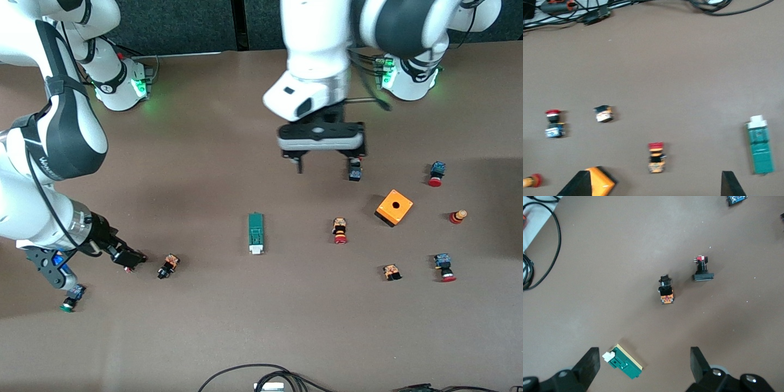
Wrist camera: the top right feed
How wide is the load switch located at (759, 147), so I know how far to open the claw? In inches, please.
1.8 in.
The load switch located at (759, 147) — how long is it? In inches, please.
5.4 in.
